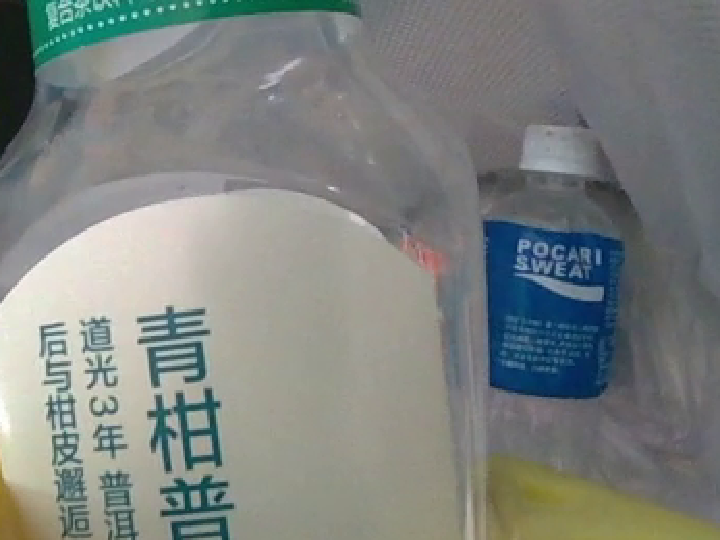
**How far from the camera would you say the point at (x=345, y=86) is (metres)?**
0.082 m

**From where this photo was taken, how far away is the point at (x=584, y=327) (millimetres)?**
352 mm

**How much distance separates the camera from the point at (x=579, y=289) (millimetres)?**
351 mm

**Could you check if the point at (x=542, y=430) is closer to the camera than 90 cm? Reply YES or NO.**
YES

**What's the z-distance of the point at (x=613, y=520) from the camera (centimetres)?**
7.9 cm

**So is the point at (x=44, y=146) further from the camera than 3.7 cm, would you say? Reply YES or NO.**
YES

